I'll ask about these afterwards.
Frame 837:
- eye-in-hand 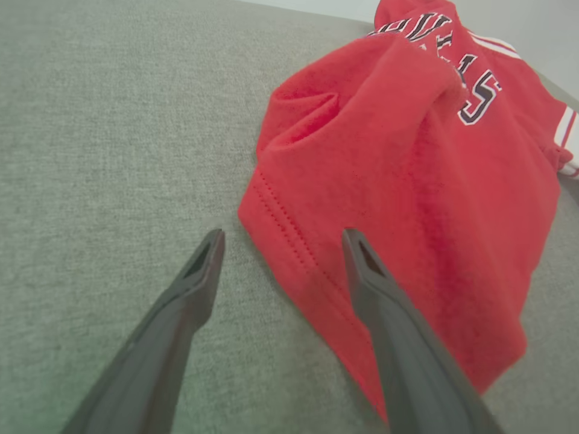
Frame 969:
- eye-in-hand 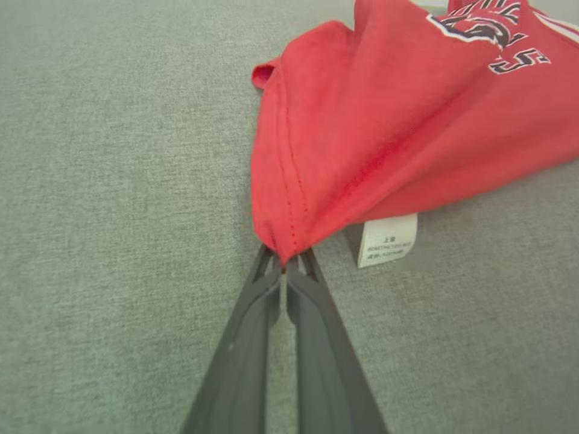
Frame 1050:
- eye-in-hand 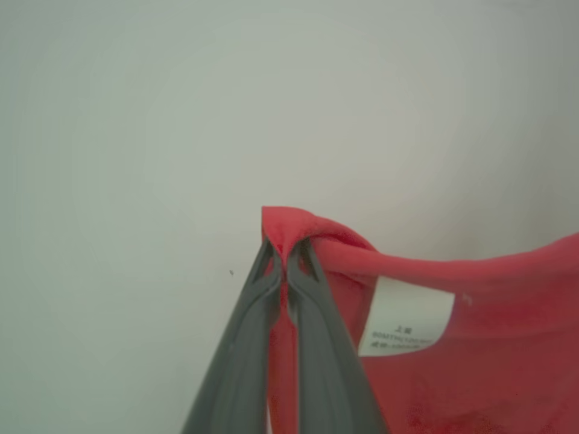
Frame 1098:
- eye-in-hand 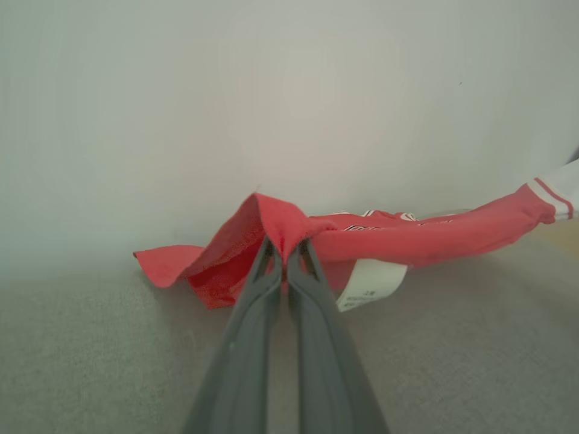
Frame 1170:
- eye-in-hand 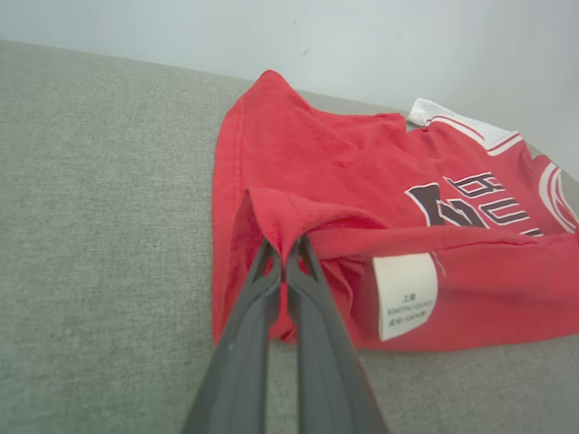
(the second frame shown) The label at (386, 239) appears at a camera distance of 135 mm.
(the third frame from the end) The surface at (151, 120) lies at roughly 286 mm from the camera.
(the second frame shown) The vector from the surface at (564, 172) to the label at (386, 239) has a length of 158 mm.
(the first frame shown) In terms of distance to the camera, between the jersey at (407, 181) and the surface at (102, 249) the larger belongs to the jersey at (407, 181).
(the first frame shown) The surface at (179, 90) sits 176 mm from the camera.
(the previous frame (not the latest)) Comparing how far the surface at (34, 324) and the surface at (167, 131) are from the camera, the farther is the surface at (167, 131).
